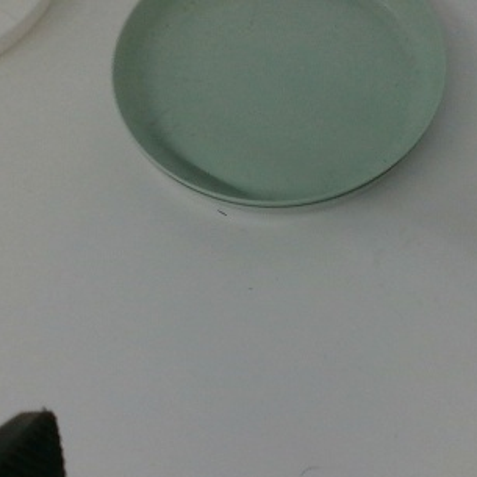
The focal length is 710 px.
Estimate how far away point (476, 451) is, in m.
0.33
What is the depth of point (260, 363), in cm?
34.9
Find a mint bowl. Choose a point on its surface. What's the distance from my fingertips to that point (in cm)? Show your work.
Where the fingertips would meet: at (306, 475), depth ≈ 11.9 cm
Mint bowl: at (282, 94), depth ≈ 41.0 cm
Ahead = object depth − fingertip depth = 41.0 − 11.9 = 29.1 cm
Right of the fingertips ≈ 0.4 cm
Down from the fingertips ≈ -14.3 cm
Straight-line distance = √(ahead² + right² + down²) = √(29.1² + 0.4² + (-14.3)²) = 32.4 cm
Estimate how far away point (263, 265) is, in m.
0.37
